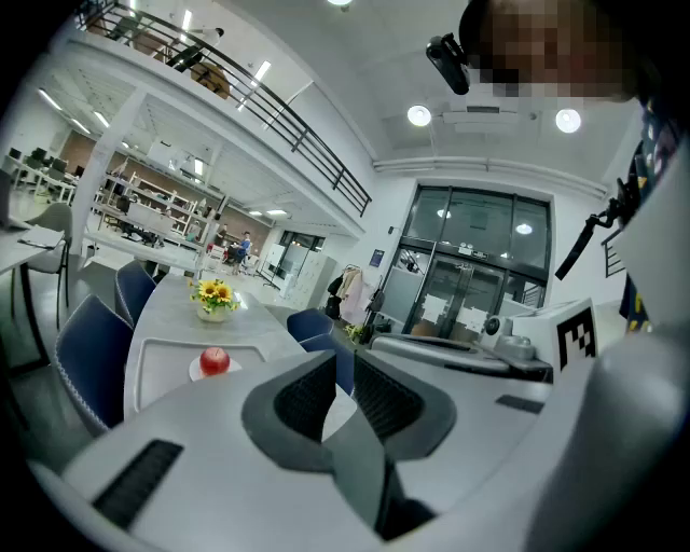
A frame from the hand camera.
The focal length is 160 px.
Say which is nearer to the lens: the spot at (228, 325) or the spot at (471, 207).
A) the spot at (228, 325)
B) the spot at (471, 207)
A
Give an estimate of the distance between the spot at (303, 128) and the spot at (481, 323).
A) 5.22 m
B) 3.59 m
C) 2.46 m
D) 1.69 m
A
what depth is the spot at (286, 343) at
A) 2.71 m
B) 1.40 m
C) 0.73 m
C
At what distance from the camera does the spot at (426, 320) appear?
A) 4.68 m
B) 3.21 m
B
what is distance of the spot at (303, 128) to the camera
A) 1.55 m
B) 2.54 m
B
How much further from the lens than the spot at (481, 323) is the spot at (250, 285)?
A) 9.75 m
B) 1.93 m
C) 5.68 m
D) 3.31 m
B
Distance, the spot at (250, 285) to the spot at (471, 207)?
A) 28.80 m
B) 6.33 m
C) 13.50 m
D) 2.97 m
B
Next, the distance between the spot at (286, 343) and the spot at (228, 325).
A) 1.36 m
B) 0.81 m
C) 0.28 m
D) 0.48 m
C
